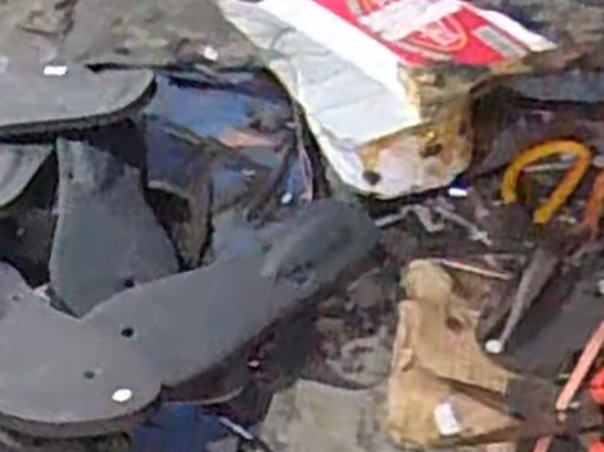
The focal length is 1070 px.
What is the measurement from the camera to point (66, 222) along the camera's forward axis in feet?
2.773

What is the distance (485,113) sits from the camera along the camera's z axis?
0.833 metres

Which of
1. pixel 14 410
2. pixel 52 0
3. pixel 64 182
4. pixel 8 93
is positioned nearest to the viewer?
pixel 14 410

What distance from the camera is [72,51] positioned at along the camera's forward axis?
1.035 meters

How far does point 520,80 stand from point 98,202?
0.348 meters

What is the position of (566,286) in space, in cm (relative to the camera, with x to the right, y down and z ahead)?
(19.2, 4.3, 78.7)

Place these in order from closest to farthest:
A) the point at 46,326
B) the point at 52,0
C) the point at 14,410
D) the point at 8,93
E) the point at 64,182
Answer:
1. the point at 14,410
2. the point at 46,326
3. the point at 64,182
4. the point at 8,93
5. the point at 52,0

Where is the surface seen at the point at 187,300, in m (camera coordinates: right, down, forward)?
(-0.085, 0.055, 0.799)

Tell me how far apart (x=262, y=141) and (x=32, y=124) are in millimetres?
198

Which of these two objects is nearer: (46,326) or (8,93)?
(46,326)

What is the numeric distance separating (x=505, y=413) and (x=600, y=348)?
0.090m

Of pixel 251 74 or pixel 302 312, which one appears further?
pixel 251 74

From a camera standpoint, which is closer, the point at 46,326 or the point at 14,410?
the point at 14,410

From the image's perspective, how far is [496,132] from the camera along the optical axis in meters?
0.848

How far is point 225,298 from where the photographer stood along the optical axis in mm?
805

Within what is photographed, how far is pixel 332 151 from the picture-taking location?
83.8 cm

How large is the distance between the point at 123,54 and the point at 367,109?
12.63 inches

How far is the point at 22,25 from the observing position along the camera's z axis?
1.074m

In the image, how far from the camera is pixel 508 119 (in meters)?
0.844

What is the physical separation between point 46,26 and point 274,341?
18.77 inches

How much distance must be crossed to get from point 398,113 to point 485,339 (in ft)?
0.584

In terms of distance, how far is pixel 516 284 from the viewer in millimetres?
798

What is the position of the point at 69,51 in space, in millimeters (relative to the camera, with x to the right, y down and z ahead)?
(-228, -172, 1033)
